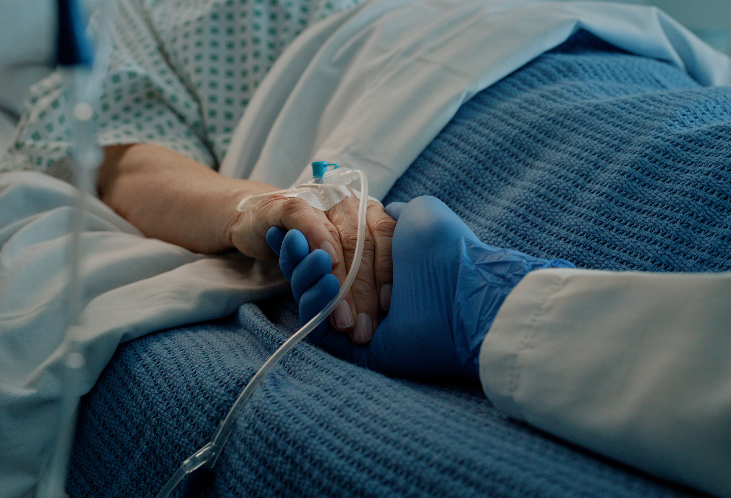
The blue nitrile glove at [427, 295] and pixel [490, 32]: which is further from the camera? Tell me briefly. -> For the blue nitrile glove at [427, 295] versus pixel [490, 32], the deeper object is pixel [490, 32].
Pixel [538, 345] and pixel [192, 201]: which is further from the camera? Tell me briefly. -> For pixel [538, 345] versus pixel [192, 201], the deeper object is pixel [192, 201].
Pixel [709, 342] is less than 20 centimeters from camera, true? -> No.
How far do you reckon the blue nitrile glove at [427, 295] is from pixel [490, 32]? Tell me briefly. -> Measured point to point, the blue nitrile glove at [427, 295] and pixel [490, 32] are 34.5 centimeters apart.
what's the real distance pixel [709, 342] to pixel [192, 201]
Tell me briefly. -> The distance from pixel [709, 342] to pixel [192, 201] is 49.3 centimeters.
